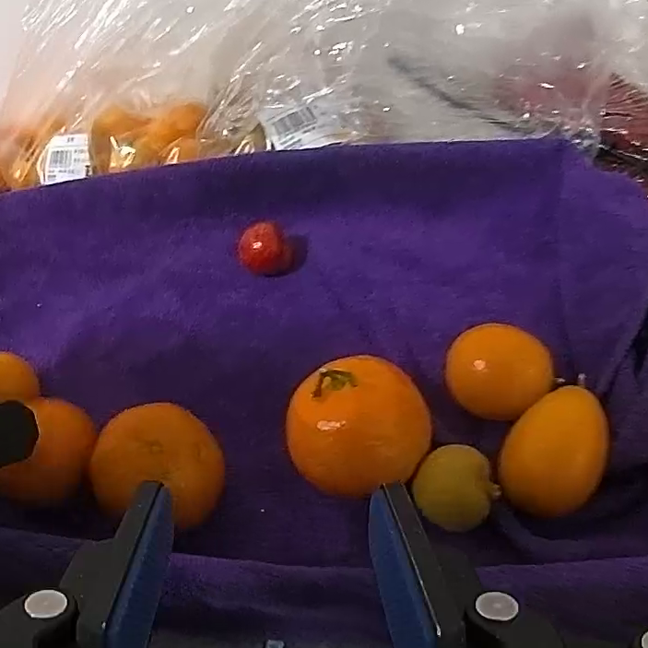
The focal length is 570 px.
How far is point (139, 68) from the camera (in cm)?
32.0
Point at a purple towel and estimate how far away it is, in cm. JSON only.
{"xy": [113, 282], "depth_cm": 27.9}
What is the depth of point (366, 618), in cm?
13.0
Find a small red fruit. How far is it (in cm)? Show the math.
Position in the image: (267, 253)
Edge pixels: (248, 227), (279, 273)
Size in pixels = √((279 − 248)² + (273 − 227)²) = 55 px
Actual size ≈ 2.5 cm
Depth = focal length × actual size ÷ size in pixels = 570 × 2.5 ÷ 55 = 25.9 cm
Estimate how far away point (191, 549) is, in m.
0.175
